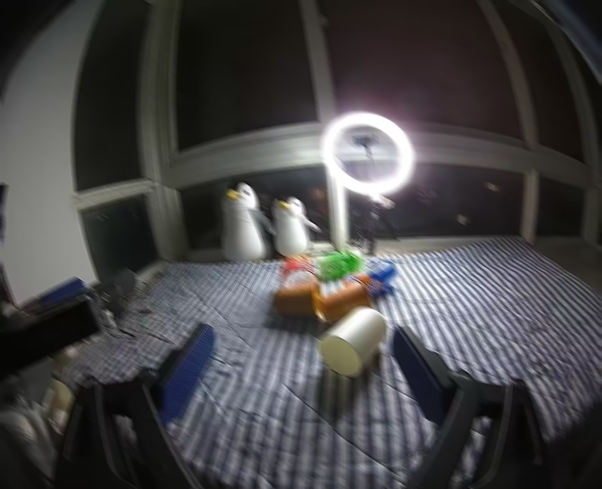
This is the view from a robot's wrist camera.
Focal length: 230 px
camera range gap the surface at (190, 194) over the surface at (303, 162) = 6.2 inches.
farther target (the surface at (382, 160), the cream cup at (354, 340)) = The surface at (382, 160).
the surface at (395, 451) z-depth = 7.5 inches.
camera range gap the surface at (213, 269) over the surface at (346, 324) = 17.2 inches.
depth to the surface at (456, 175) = 28.3 inches.
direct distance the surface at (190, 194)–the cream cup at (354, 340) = 36.7 inches.
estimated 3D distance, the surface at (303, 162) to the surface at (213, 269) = 19.2 inches.
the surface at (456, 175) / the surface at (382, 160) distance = 13.3 inches.
